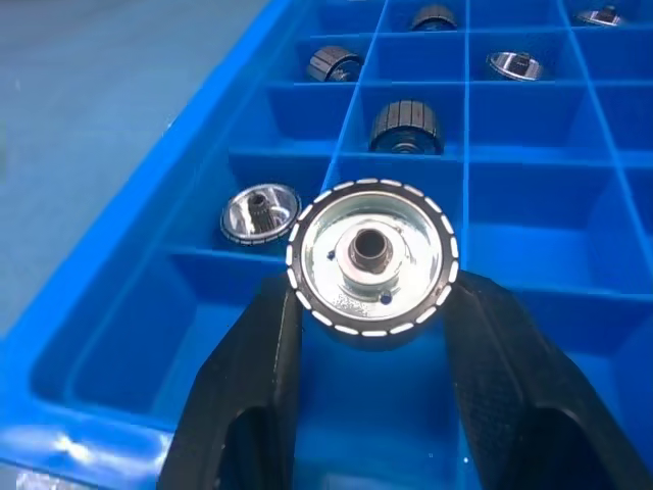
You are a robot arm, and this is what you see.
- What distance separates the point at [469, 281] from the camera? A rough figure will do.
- 9 cm.
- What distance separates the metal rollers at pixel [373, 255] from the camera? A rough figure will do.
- 9 cm.
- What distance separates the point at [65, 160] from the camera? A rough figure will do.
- 31 cm.
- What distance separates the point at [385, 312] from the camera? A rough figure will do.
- 9 cm.
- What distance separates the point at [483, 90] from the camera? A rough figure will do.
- 18 cm.
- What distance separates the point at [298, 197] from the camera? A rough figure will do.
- 16 cm.
